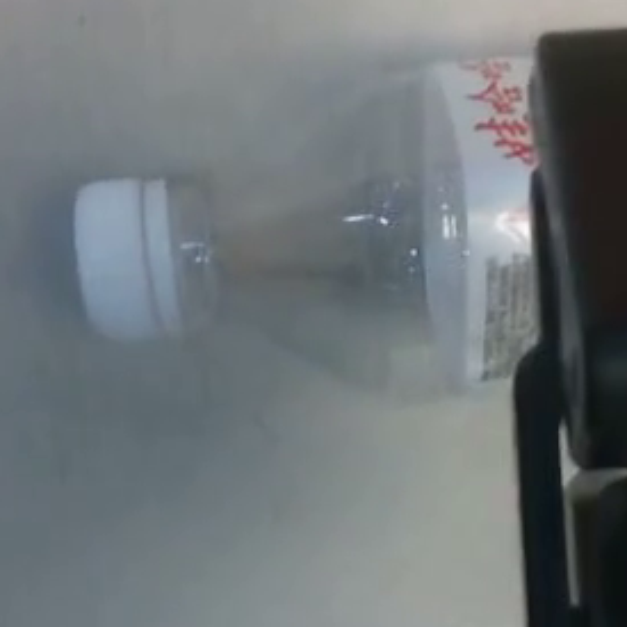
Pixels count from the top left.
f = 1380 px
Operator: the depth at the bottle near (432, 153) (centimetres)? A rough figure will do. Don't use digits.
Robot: twenty-seven centimetres
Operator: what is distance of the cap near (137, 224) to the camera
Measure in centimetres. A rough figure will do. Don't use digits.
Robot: twenty-seven centimetres
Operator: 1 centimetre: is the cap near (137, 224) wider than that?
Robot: yep
